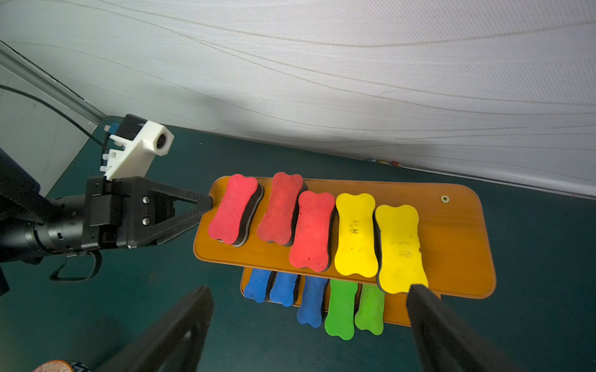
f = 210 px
Along the gripper's pointing direction, the yellow eraser at <354, 256> lies ahead of the fingertips by 0.072 m.
The lateral correction needed for the yellow eraser at <354, 256> is to the right.
The fingertips would draw even with the red eraser at <311, 251> after a forward move of 0.083 m.
